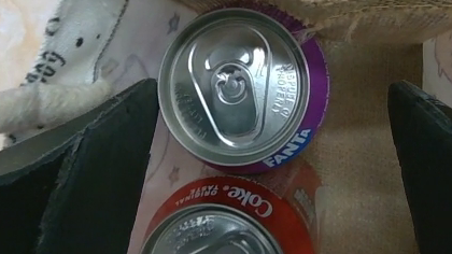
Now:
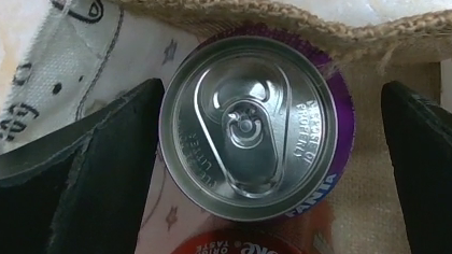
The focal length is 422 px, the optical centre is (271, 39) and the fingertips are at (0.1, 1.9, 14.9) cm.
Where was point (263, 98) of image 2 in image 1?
[247, 61]
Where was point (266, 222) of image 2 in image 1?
[248, 169]
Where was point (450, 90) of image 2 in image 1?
[428, 69]
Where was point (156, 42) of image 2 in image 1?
[161, 13]
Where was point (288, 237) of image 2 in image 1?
[271, 186]
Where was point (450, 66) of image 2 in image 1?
[429, 47]
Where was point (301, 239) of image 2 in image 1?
[283, 190]
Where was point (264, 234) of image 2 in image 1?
[249, 181]
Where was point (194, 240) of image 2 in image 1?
[189, 186]
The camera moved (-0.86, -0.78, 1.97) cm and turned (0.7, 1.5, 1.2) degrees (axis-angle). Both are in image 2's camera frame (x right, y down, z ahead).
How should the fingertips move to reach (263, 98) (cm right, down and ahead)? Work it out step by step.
In image 1: (247, 61)
Lens distortion: small
Corrected for the turn = (247, 61) rotated by (-0.7, -1.5, -1.2) degrees = (236, 67)
Disparity in y = 67 - 98 = -31 px
Pixels from centre = 67 - 39 = 28 px
Depth = (focal length · move down - pixels from centre · move ahead) / disparity = (422 · (-0.78) - 28 · 1.97) / (-31) = (-329.16 - 55.16) / (-31) = -384.32 / (-31) = 12.4 cm
Right of the camera = (x - centre x) · depth / focal length = (263 - 271) · 12.4 / 422 = -0.2 cm
Down from the camera = (y - centre y) · depth / focal length = (98 - 39) · 12.4 / 422 = 1.7 cm
Offset = (right, down, depth) - fingertips = (-0.2, 1.7, 12.4) - (0.1, 1.9, 14.9) = (-0.3, -0.2, -2.5) cm
Between the fingers? no
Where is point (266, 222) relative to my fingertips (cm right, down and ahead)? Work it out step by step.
In image 1: (248, 169)
Lens distortion: small
Corrected for the turn = (248, 169) rotated by (-0.7, -1.5, -1.2) degrees = (240, 175)
Disparity in y = 175 - 222 = -47 px
Pixels from centre = 175 - 39 = 136 px
Depth = (focal length · move down - pixels from centre · move ahead) / disparity = (422 · (-0.78) - 136 · 1.97) / (-47) = (-329.16 - 267.92) / (-47) = -597.08 / (-47) = 12.7 cm
Right of the camera = (x - centre x) · depth / focal length = (266 - 271) · 12.7 / 422 = -0.2 cm
Down from the camera = (y - centre y) · depth / focal length = (222 - 39) · 12.7 / 422 = 5.5 cm
Offset = (right, down, depth) - fingertips = (-0.2, 5.5, 12.7) - (0.1, 1.9, 14.9) = (-0.3, 3.6, -2.2) cm
Between the fingers? maybe
